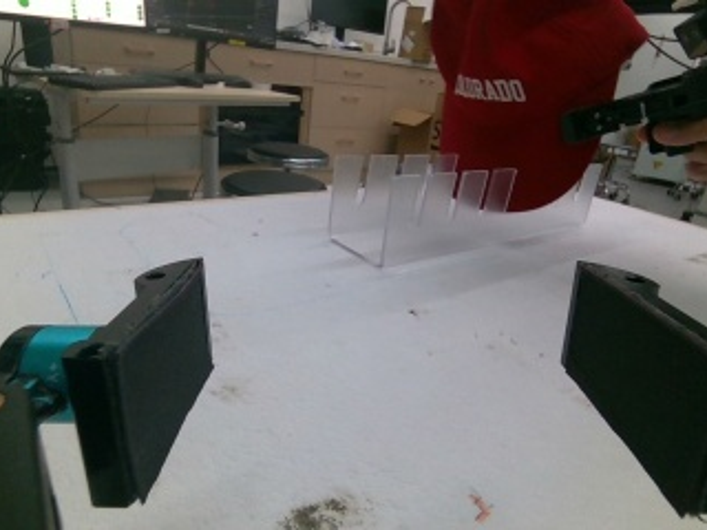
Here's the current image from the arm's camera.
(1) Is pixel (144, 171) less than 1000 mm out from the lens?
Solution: no
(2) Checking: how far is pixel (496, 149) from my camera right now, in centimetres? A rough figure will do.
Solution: 41 cm
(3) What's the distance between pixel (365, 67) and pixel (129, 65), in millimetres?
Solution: 1450 mm
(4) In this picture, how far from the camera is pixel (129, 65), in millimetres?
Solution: 2303 mm
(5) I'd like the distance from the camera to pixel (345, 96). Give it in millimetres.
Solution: 3103 mm
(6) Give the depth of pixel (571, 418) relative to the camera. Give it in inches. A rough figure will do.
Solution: 9 in
